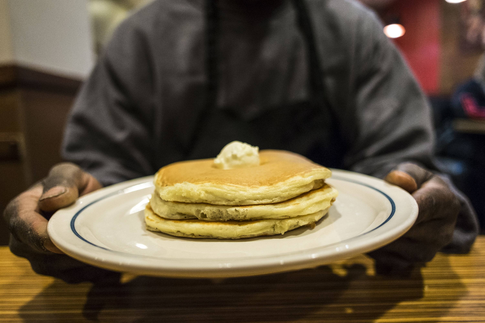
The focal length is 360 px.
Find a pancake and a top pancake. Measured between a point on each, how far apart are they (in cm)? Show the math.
Pancake: pixel (247, 211), depth ≈ 25.6 cm
Top pancake: pixel (240, 180), depth ≈ 26.8 cm
Difference across the image ≈ 2.2 cm
Depth difference = 26.8 - 25.6 = 1.2 cm
Distance = √(difference across the image² + depth difference²) = √(2.2² + 1.2²) = 2.5 cm
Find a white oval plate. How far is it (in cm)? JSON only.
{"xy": [178, 256], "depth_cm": 23.1}
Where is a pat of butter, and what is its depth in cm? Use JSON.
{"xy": [237, 156], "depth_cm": 31.7}
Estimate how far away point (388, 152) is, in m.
0.472
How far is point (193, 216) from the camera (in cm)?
28.1
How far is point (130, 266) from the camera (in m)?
0.187
